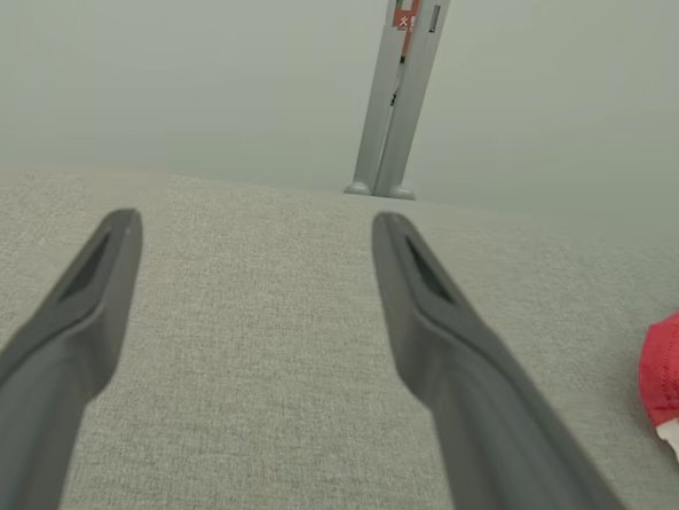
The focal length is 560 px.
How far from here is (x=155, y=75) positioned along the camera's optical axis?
0.71 metres

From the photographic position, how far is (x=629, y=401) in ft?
1.08

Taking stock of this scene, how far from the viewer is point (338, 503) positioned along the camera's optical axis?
0.25 metres

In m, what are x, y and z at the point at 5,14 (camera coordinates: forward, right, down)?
(0.634, -0.426, -0.309)

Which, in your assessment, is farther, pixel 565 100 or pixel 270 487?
pixel 565 100

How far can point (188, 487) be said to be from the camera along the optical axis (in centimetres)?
23.6

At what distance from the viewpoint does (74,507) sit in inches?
8.60

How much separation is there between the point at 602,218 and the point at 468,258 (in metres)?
0.59

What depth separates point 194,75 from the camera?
719 millimetres

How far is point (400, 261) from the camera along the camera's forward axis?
0.306 feet

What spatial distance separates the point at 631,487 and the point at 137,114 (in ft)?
2.22

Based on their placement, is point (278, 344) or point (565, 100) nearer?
point (278, 344)

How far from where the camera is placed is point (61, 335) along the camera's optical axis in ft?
0.24

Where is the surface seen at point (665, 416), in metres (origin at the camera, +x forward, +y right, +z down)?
(0.306, 0.155, 0.077)

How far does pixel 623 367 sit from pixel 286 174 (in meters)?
0.55

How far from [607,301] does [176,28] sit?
22.47 inches

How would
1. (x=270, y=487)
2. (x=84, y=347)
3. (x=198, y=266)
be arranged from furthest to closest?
1. (x=198, y=266)
2. (x=270, y=487)
3. (x=84, y=347)

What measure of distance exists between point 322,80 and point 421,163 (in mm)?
196

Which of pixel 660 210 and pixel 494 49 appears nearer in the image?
pixel 494 49

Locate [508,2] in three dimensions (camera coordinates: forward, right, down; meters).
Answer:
(0.736, 0.217, -0.324)

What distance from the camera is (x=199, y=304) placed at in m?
0.33

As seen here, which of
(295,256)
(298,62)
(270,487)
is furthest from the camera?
(298,62)

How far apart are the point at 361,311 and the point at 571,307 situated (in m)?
0.14
